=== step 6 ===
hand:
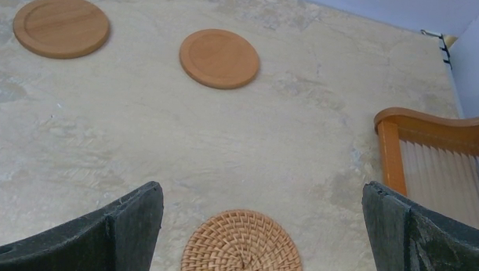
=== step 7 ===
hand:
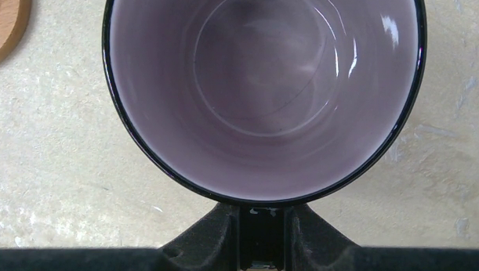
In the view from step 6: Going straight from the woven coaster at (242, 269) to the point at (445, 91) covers 37.4 centimeters.
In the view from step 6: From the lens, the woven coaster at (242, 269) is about 26.6 centimeters away.
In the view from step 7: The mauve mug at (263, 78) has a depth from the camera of 17.2 centimeters.
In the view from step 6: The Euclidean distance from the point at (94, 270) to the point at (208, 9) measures 40.6 centimeters.
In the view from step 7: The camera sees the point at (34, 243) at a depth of 20.3 centimeters.
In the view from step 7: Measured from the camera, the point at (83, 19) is 18.6 centimeters away.
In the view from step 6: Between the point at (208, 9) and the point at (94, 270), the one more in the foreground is the point at (94, 270).
